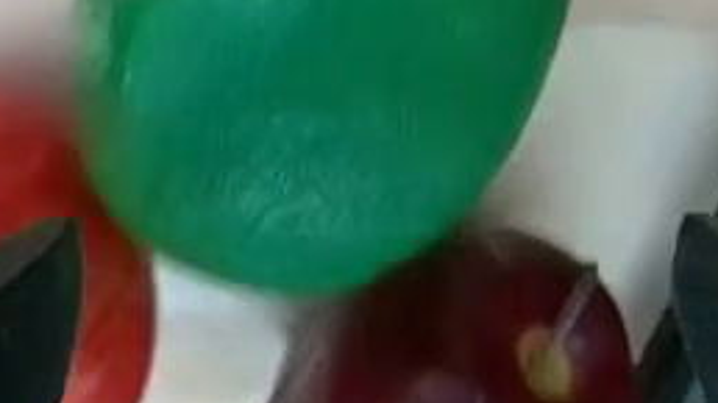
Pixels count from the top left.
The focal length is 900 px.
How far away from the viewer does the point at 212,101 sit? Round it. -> 10 cm
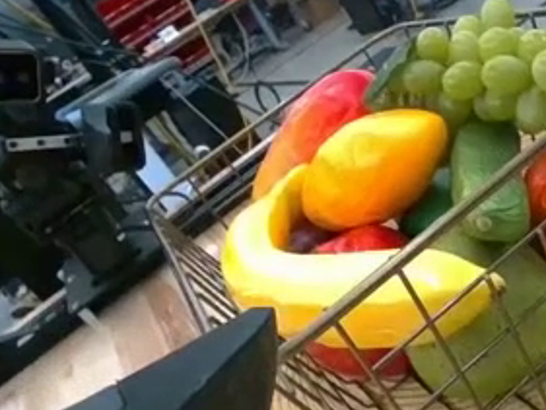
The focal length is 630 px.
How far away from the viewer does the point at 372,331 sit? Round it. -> 24 cm
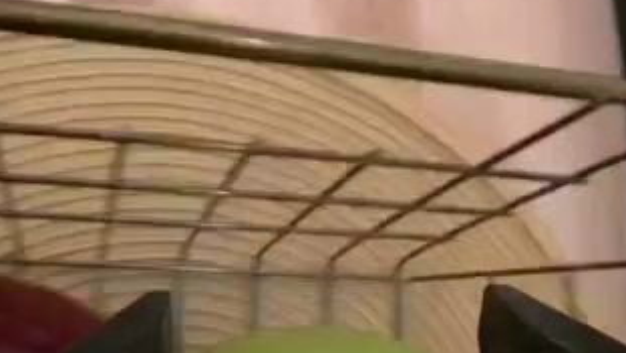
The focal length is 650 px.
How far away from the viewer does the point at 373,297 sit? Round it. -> 24 cm
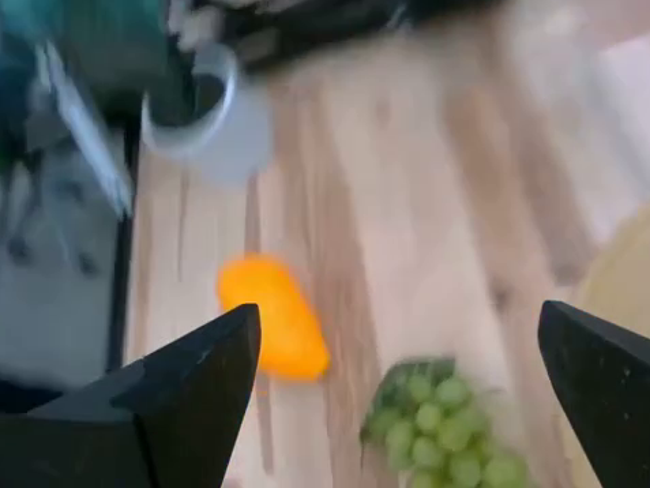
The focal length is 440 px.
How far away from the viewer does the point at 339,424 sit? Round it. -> 33 cm
